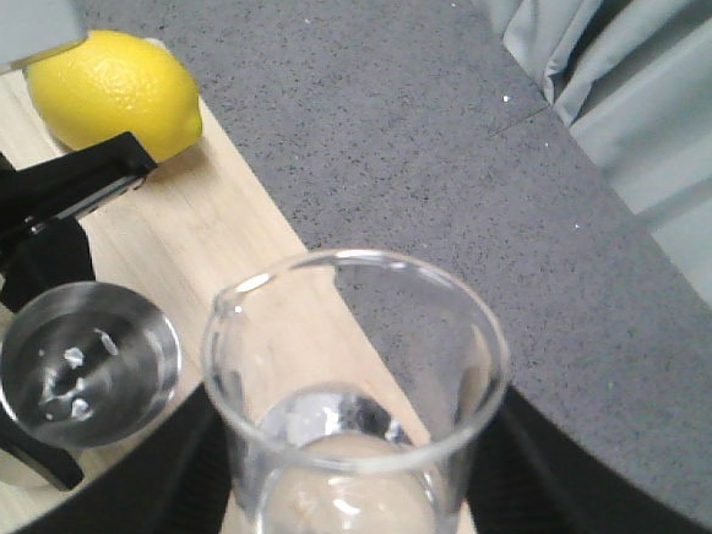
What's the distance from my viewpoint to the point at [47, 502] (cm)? 26.3
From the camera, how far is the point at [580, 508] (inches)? 2.8
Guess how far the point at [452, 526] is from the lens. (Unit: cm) 12.9
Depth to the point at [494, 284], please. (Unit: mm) 449
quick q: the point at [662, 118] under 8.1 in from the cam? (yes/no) no
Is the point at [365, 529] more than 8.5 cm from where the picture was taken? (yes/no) yes
